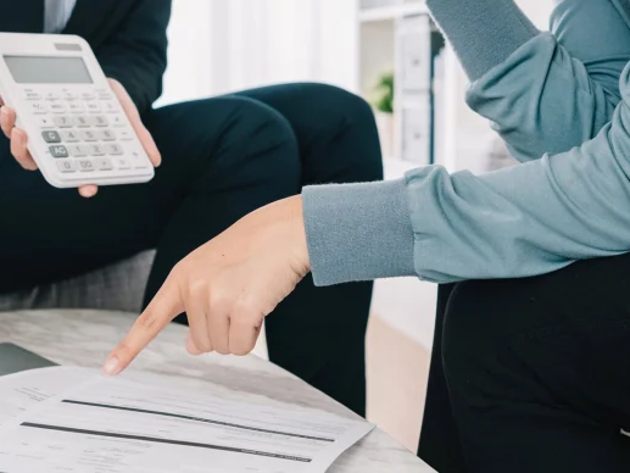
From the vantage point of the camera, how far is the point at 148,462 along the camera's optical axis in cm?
55

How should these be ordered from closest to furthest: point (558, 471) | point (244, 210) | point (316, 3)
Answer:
1. point (558, 471)
2. point (244, 210)
3. point (316, 3)

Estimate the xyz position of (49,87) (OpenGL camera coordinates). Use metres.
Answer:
(-0.26, 0.14, -0.99)

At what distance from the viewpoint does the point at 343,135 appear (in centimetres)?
114

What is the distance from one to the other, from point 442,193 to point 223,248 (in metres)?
0.13

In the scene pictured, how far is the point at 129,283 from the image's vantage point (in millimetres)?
1191

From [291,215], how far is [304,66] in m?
2.62

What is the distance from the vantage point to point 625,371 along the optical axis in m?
0.56

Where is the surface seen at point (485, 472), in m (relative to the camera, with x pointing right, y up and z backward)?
(0.10, -0.13, -0.60)

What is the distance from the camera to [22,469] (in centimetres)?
53

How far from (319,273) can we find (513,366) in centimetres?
12

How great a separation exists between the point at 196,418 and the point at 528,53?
0.37 metres

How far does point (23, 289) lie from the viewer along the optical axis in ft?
3.68

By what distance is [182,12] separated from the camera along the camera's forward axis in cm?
305

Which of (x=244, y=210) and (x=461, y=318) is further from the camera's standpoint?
(x=244, y=210)

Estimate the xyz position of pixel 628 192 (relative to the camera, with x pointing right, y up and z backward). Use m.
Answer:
(0.17, 0.02, -0.56)

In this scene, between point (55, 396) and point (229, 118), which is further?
point (229, 118)

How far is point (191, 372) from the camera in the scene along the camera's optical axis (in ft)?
2.54

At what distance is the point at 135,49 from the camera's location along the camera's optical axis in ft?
4.17

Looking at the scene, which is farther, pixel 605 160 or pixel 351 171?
pixel 351 171

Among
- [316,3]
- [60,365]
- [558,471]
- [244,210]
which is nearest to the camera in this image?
[558,471]

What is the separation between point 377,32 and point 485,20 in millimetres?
2419

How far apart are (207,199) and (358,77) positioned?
7.16ft
